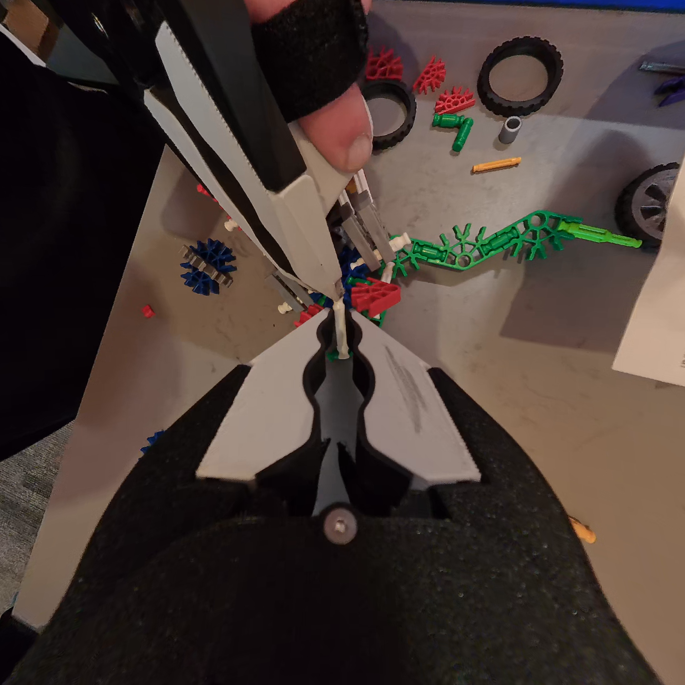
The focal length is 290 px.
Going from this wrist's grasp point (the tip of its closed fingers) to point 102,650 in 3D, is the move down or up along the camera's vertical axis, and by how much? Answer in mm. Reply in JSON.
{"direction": "down", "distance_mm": 56}

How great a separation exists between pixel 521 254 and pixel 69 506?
1.098 feet

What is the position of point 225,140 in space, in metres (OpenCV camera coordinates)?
(-0.034, -0.059, 0.084)

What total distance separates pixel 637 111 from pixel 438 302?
0.147 m

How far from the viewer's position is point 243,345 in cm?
18.8

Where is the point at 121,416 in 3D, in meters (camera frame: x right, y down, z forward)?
(-0.153, 0.052, 0.199)

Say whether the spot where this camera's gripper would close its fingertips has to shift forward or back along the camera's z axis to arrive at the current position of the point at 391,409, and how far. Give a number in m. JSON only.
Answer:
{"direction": "back", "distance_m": 0.072}

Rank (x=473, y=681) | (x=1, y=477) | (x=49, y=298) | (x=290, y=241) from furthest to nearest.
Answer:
(x=1, y=477) > (x=49, y=298) > (x=290, y=241) > (x=473, y=681)

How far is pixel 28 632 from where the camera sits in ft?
0.634

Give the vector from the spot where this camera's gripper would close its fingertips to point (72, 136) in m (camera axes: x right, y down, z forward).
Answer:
(-0.202, -0.140, 0.063)

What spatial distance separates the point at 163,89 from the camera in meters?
0.099

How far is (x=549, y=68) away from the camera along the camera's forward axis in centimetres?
16.6

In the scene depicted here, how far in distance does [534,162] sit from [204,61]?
178 mm

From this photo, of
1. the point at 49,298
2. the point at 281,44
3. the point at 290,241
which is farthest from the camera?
the point at 49,298

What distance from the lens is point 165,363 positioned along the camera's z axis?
198 mm

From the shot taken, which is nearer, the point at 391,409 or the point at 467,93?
the point at 391,409

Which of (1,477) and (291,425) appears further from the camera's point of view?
(1,477)

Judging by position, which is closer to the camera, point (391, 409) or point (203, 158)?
point (391, 409)

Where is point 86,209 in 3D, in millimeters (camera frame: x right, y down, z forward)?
(-196, -102, 220)

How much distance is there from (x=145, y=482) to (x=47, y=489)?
1.601m

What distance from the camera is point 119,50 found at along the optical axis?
0.293ft

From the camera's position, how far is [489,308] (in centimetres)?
16.2

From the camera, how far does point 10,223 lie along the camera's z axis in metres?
0.184

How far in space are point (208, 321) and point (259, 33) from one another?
0.155m

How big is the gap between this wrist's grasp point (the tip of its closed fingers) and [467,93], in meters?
0.156

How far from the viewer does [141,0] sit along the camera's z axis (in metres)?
0.065

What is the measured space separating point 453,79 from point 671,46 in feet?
0.369
